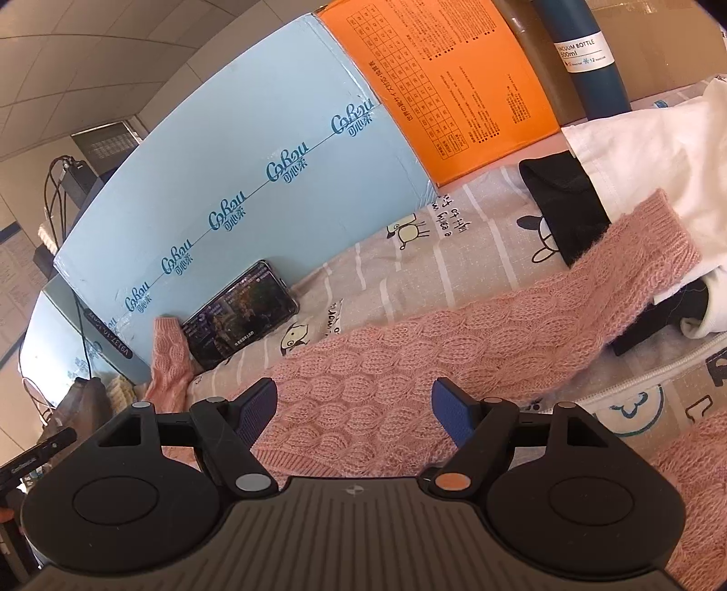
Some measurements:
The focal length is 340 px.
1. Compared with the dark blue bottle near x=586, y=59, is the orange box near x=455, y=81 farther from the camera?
Yes
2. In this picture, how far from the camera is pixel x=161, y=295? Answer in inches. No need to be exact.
About 15 in
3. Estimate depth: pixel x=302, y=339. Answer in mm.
About 289 mm
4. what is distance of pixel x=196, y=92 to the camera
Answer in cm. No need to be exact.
About 29 cm
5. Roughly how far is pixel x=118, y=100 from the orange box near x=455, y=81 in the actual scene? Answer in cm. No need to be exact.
About 392 cm
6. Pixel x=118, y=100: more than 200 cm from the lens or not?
Yes
